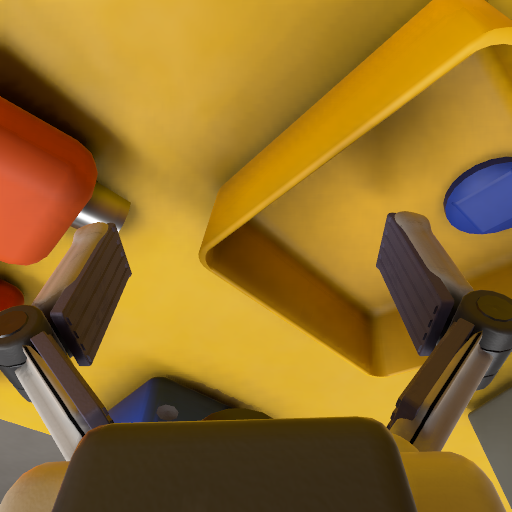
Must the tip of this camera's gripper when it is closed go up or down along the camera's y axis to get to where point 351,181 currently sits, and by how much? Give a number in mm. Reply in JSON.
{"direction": "up", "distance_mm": 28}

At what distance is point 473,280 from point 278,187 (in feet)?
0.435

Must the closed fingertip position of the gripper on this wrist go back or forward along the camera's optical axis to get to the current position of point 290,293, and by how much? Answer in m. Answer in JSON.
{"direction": "forward", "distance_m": 0.042}

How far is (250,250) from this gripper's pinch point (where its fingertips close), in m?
0.035

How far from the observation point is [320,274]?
20.3 centimetres

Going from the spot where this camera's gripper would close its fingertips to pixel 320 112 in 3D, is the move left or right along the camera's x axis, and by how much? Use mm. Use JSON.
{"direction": "right", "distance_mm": 24}

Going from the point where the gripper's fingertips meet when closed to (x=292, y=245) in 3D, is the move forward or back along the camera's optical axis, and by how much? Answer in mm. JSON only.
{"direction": "forward", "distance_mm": 55}

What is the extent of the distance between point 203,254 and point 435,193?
0.104 metres

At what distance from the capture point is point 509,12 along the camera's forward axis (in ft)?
0.428

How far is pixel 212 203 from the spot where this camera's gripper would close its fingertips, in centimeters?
5.2

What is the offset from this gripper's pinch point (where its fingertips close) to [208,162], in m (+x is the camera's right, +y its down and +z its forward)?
(-0.020, -0.038, 0.030)

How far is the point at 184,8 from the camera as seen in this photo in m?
0.129

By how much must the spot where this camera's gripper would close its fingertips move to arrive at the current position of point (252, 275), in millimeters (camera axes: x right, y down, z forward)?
(0, 14, 27)

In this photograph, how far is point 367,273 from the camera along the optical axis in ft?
0.655

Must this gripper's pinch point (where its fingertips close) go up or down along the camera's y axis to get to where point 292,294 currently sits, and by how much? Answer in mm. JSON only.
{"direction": "down", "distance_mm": 24}

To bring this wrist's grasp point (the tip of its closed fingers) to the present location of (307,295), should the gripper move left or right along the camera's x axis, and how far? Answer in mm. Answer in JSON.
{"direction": "right", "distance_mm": 28}

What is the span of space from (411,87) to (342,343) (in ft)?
0.441

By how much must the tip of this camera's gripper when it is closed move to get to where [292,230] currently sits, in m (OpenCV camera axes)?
(0.020, -0.008, 0.047)

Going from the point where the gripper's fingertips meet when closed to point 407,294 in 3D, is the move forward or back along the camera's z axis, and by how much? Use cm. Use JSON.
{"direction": "back", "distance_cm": 2.2}

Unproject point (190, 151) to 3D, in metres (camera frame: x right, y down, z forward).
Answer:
(-0.030, -0.047, 0.163)
